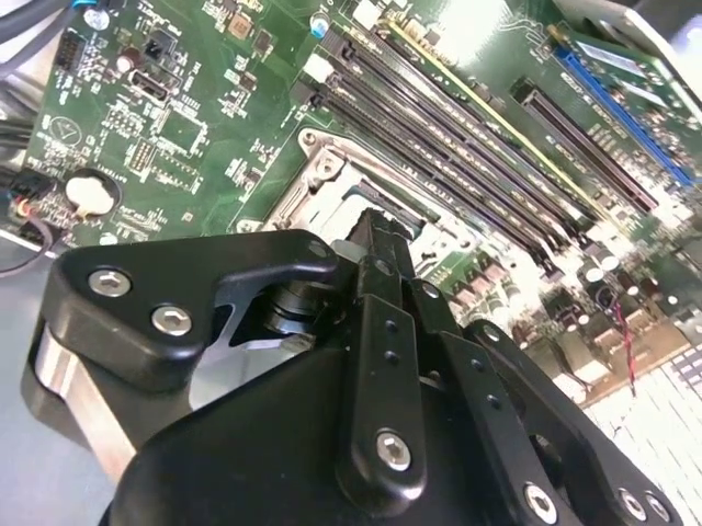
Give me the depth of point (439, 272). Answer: 232 mm
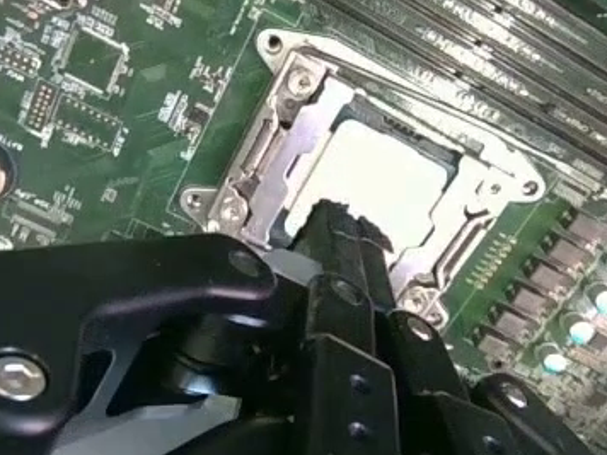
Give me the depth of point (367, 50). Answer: 205 mm
